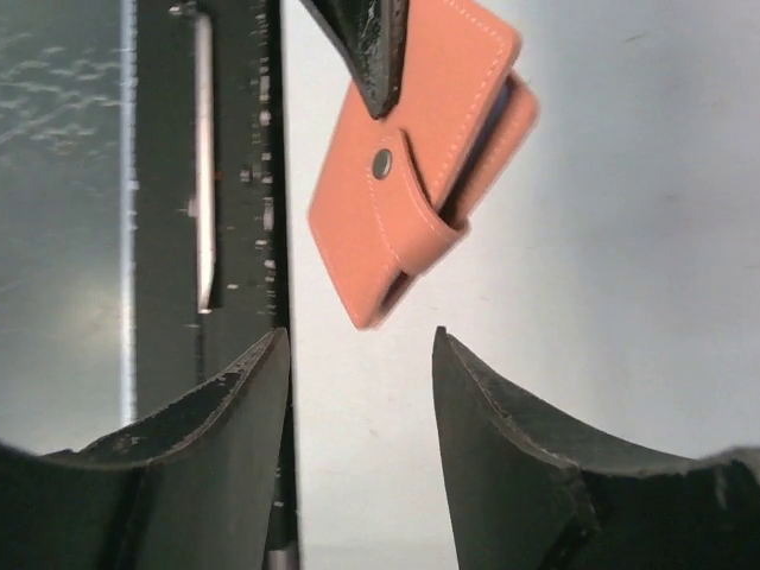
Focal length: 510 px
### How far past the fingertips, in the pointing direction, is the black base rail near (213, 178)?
22.9 centimetres.

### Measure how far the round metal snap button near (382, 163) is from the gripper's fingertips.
5.8 centimetres.

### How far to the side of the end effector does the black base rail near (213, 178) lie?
11.4 centimetres to the left.

